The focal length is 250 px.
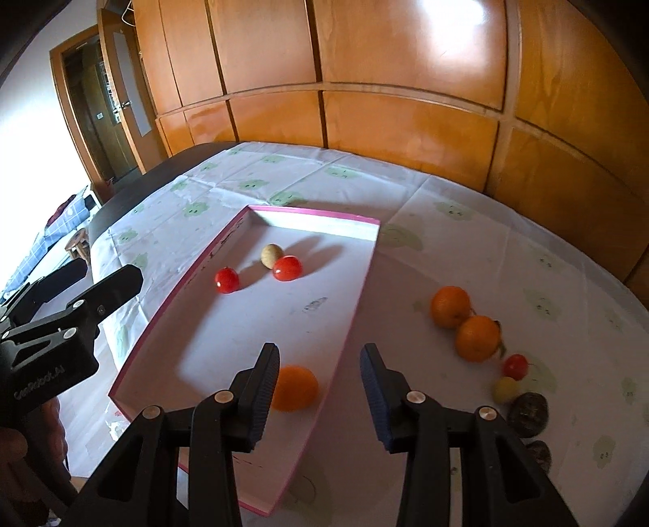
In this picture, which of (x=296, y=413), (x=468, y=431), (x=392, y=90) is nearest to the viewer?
(x=468, y=431)

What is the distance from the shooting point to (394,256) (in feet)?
0.910

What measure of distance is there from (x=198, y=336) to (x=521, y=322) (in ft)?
1.135

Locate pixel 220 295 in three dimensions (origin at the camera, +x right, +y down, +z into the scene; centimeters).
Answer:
(-11.0, 1.4, 26.1)

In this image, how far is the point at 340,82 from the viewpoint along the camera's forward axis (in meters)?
0.389

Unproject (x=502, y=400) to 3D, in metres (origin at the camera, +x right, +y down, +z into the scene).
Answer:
(0.159, 0.102, 0.155)

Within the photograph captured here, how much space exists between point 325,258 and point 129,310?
0.888 feet

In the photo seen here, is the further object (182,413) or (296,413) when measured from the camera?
(296,413)

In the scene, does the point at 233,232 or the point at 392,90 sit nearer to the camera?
the point at 233,232

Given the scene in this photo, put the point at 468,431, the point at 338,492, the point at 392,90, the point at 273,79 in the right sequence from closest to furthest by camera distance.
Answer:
the point at 468,431 → the point at 338,492 → the point at 392,90 → the point at 273,79

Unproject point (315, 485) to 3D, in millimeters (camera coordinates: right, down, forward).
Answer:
(-3, 149, 140)

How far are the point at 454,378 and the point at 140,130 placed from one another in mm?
2428

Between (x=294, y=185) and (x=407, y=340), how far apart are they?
0.316 metres

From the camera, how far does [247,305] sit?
0.816 feet

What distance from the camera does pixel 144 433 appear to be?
0.051m

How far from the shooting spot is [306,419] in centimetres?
17.3

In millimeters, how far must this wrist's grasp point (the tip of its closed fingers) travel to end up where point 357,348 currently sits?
91

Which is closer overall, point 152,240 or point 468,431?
point 468,431

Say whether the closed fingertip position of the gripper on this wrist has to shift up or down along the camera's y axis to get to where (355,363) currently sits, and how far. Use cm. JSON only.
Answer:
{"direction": "down", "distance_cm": 3.2}

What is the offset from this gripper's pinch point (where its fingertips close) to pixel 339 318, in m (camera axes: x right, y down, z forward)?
(0.017, -0.004, 0.101)

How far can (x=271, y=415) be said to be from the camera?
0.580 feet

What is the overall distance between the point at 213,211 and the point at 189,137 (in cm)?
83.5

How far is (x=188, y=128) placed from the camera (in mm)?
842

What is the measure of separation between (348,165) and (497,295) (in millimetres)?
350

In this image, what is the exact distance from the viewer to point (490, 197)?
1.192 ft

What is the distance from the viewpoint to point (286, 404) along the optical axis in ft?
0.526

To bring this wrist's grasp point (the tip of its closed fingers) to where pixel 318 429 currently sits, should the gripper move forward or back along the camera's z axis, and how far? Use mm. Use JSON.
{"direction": "forward", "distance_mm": 40}
